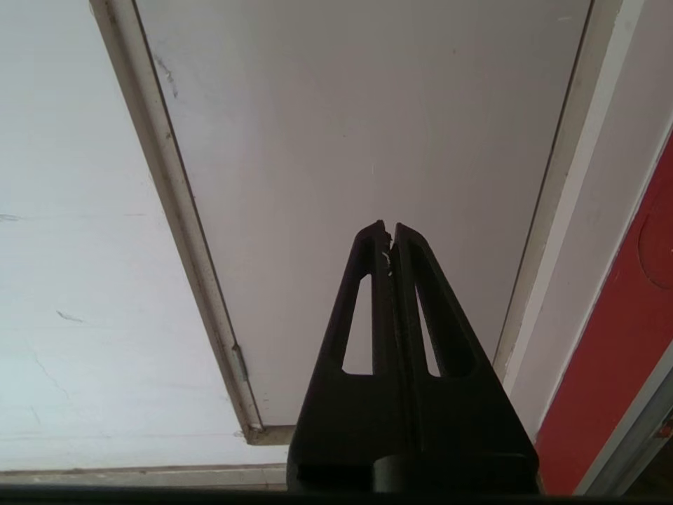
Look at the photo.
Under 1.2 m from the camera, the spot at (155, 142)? Yes.
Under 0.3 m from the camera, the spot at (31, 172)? No.
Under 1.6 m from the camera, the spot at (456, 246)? Yes.
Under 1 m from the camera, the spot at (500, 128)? Yes.
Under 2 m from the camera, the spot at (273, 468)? Yes.
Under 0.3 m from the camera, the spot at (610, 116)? No.
